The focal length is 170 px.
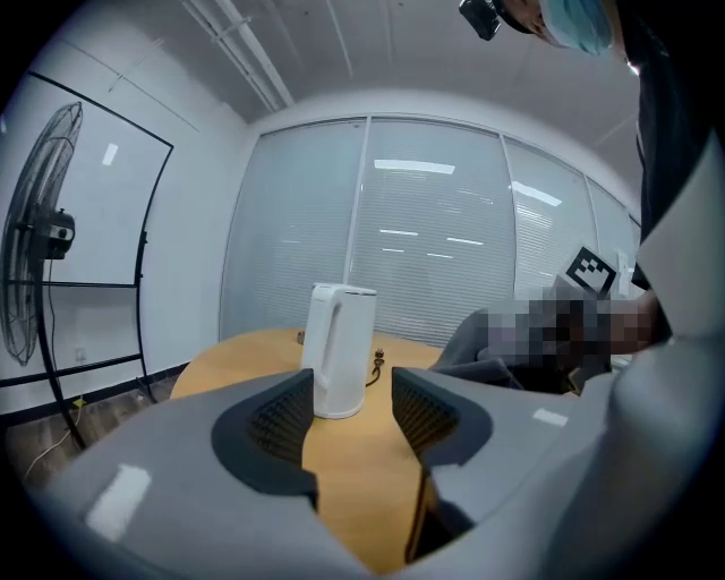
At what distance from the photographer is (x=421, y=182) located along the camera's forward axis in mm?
1017

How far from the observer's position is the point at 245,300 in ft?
3.901

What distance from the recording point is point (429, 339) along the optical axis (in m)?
0.992

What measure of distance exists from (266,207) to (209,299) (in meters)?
0.933

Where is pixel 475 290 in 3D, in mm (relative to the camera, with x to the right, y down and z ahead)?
(707, 13, 958)

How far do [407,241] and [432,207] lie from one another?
29.2 cm

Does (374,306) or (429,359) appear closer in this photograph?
(374,306)

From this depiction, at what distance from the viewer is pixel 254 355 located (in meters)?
0.493

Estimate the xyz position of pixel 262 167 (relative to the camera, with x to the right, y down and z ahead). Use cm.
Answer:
(-89.9, -109.5, 121.8)

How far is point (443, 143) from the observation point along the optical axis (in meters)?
0.994

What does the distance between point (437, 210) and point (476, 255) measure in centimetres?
38.2

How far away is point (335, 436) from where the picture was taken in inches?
9.68

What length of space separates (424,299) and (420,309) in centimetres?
6.6

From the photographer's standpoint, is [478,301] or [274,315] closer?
[478,301]

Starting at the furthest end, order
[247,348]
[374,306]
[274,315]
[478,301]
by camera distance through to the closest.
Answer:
[274,315], [478,301], [247,348], [374,306]

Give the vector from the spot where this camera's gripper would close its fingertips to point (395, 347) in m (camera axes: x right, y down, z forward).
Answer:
(0.156, 0.233, 0.690)

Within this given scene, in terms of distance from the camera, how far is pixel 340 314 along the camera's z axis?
27.7cm

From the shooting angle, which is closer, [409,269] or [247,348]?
[247,348]

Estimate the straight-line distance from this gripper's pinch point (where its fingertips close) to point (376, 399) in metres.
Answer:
0.346

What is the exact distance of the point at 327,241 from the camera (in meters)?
1.095

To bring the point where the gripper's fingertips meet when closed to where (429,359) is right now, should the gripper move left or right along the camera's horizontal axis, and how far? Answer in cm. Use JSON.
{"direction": "right", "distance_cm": 28.0}

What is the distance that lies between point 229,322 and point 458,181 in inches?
81.42

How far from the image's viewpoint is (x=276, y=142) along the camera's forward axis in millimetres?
1210

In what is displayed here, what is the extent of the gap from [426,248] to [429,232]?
0.107 m

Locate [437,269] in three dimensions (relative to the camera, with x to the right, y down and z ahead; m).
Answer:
(0.464, -0.120, 0.996)

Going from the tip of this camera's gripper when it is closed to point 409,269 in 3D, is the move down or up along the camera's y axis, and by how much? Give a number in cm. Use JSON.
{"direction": "up", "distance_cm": 17.3}

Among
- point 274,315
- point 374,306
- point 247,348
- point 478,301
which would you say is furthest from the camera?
point 274,315
